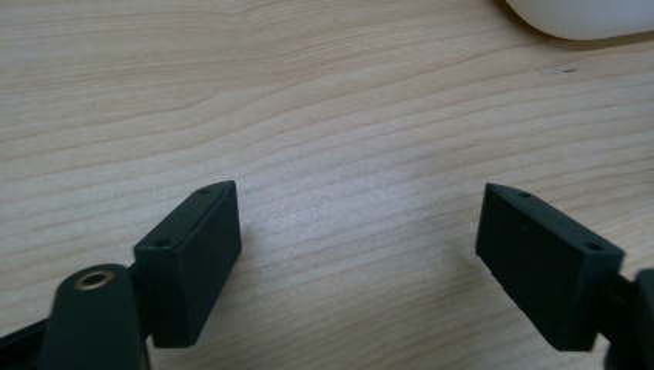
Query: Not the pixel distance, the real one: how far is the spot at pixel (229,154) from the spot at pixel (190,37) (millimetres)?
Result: 65 millimetres
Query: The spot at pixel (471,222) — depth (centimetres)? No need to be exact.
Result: 11 centimetres
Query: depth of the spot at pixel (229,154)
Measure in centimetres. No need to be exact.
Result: 12 centimetres
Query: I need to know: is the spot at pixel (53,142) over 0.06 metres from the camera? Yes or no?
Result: yes
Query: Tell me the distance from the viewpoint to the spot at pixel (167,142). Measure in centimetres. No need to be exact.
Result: 12 centimetres
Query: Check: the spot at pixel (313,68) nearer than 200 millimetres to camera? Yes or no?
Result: yes
